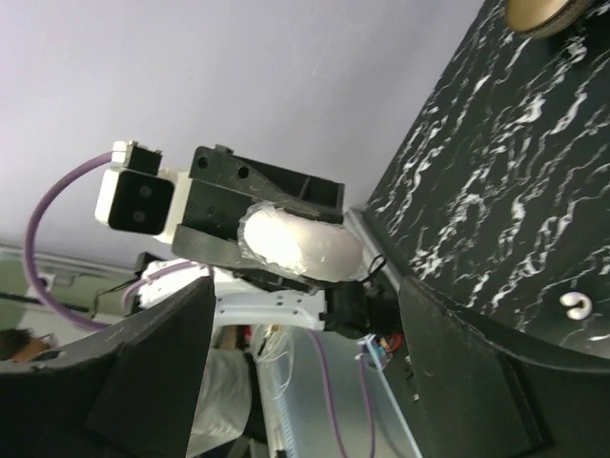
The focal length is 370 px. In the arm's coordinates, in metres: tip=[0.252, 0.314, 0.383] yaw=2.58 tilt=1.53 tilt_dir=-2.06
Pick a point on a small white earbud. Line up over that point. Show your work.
Small white earbud: at (575, 300)
Where the gripper would land: (311, 283)
Error right in the picture ≈ -0.061 m (measured in the arm's xy plane; from this camera angle, the point appears right of the landing spot)
Error up in the picture ≈ 0.096 m (measured in the arm's xy plane; from this camera angle, the point appears below the landing spot)
Picture right, in the arm's axes = (cos(yaw), sin(yaw)) = (cos(2.58), sin(2.58)) = (-0.846, 0.533)
Picture up, in the arm's axes = (-sin(yaw), cos(yaw)) = (-0.533, -0.846)
Move = error right × picture right + error up × picture up = -0.061 × (-0.846, 0.533) + 0.096 × (-0.533, -0.846) = (0.000, -0.114) m
Target = tip + move = (0.252, 0.314) + (0.000, -0.114) = (0.252, 0.200) m
Length of the move = √(0.000² + (-0.114)²) = 0.114 m
Already lined up (within 0.02 m)? 0.114 ≥ 0.02, so no
